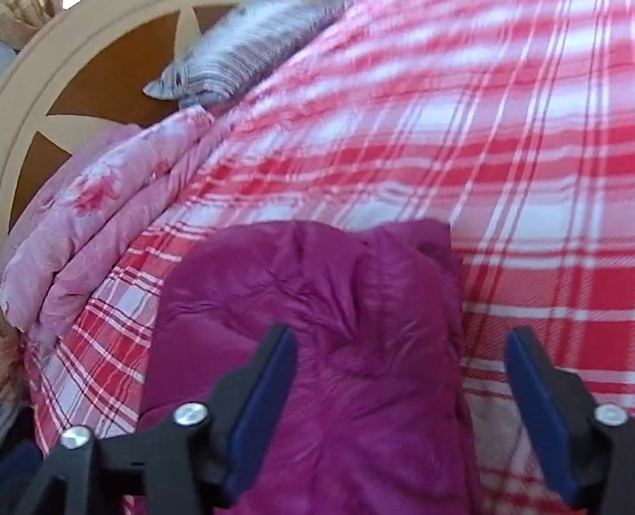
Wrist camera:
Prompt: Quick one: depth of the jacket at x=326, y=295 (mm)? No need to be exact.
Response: 249mm

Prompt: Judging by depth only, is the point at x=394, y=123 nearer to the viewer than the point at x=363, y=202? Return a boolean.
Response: False

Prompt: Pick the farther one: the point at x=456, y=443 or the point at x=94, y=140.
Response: The point at x=94, y=140

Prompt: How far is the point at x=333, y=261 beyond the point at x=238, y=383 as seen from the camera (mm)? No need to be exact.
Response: 166mm

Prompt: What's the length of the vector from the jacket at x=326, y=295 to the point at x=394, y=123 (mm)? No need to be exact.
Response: 310mm

